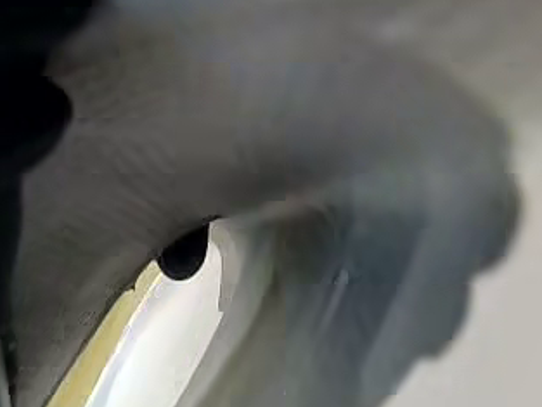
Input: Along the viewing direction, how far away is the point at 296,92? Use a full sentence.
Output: Relative to the camera, the point at 296,92 sits at a depth of 7.8 centimeters.
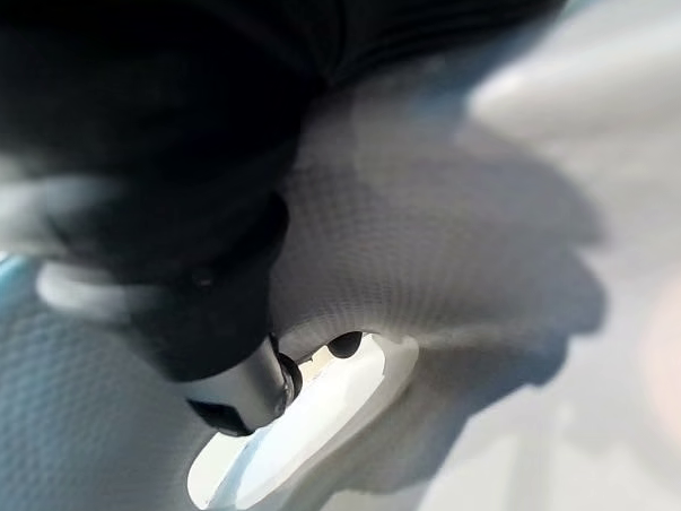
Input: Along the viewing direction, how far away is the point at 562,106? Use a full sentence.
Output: Relative to the camera, the point at 562,106 sits at a depth of 6.2 centimeters.
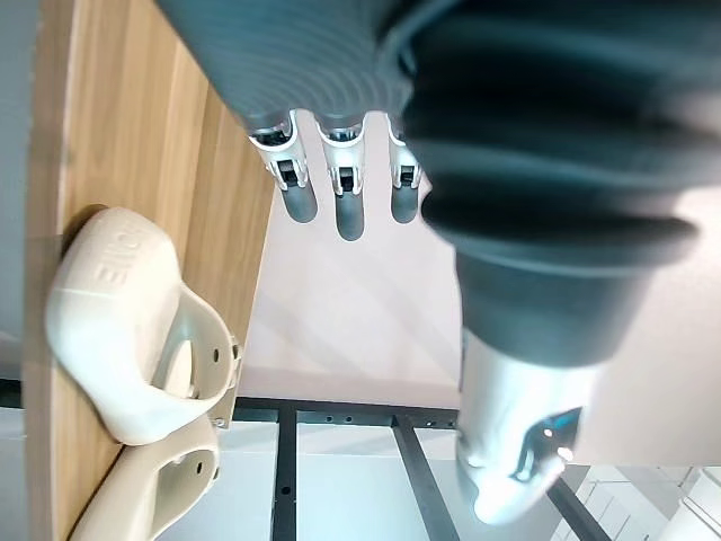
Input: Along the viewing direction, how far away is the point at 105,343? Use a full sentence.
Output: Relative to the camera, the point at 105,343 sits at a depth of 14.8 centimeters.
